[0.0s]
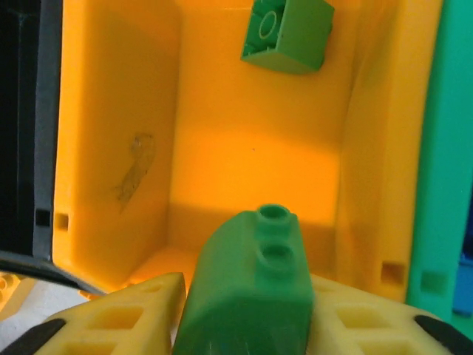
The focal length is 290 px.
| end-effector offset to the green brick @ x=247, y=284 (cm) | right 0.2, then up 2.1, then back 1.8 |
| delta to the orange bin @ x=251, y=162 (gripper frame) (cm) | right 0.9, then up 0.7, then forward 8.6 |
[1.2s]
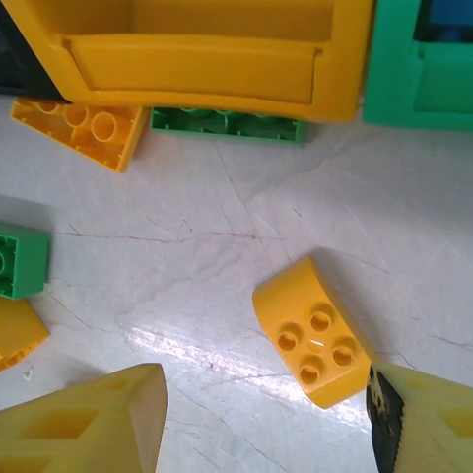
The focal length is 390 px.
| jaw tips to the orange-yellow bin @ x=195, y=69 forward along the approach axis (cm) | 8.1 |
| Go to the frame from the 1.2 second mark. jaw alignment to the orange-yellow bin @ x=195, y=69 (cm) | left 2.5, then up 6.6 |
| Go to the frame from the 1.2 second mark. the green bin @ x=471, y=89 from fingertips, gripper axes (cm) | right 6.3, then up 6.1, then forward 5.7 |
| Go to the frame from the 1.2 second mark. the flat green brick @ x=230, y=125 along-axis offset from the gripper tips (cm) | 9.5 |
